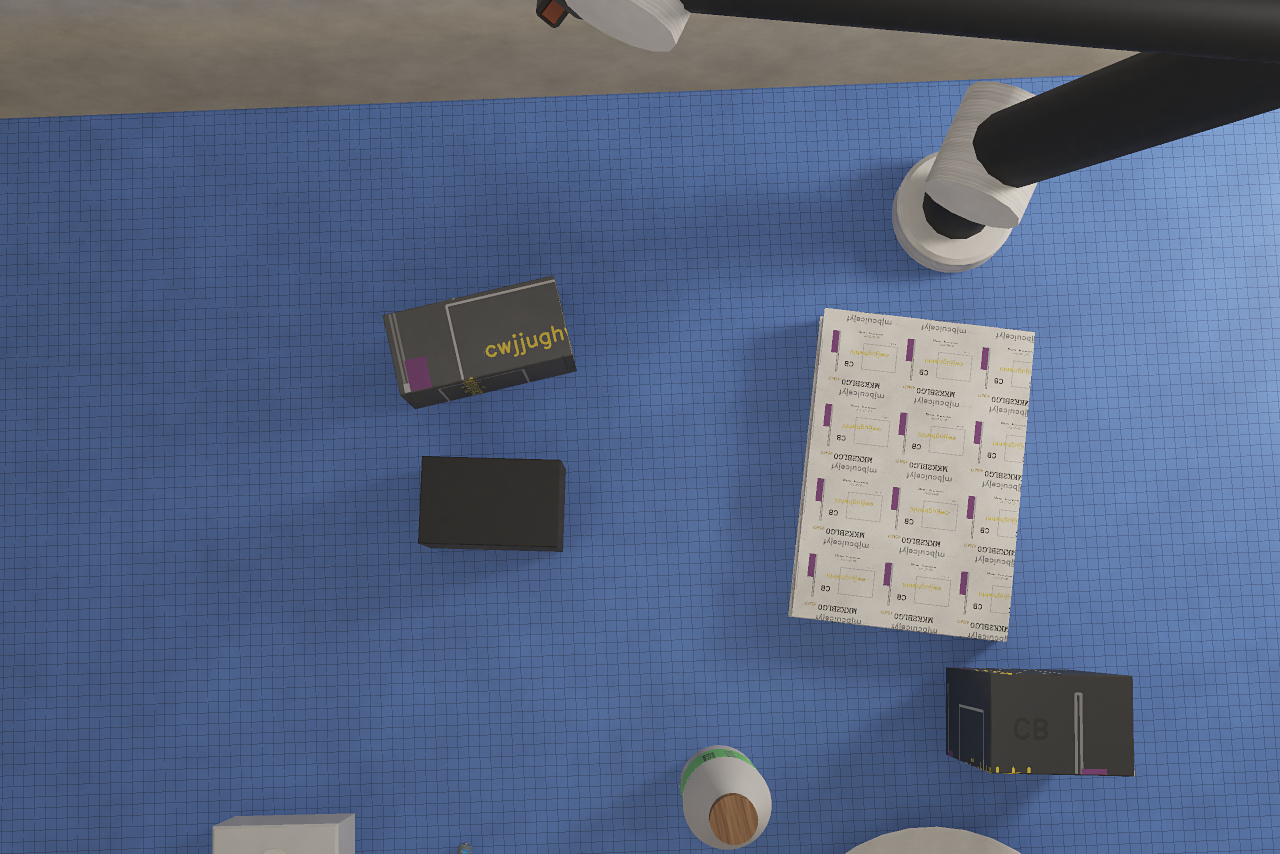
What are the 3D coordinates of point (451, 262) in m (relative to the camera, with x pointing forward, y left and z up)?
(1.295, 0.149, 0.130)

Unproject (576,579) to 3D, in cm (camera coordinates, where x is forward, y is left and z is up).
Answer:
(126.4, 4.9, -11.8)

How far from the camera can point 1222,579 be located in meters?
1.260

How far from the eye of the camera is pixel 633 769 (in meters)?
1.245

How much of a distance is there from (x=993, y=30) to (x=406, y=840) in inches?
29.65

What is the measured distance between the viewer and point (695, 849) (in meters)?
1.238

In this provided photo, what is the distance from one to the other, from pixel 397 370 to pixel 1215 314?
638 mm

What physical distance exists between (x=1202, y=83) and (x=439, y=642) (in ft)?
2.289

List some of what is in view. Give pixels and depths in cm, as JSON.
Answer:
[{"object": "bottle", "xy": [724, 798], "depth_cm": 101.6}]

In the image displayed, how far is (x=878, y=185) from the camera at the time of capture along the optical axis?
130.0 cm

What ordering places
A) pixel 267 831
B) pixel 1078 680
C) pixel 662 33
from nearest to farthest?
1. pixel 662 33
2. pixel 1078 680
3. pixel 267 831

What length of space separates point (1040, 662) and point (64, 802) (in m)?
0.753

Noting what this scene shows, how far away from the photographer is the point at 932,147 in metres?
1.304

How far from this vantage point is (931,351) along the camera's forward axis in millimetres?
1248

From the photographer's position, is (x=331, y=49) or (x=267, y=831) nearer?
(x=267, y=831)

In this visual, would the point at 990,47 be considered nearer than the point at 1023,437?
No

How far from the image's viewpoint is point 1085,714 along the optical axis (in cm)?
108.5

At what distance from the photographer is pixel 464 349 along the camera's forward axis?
3.960ft
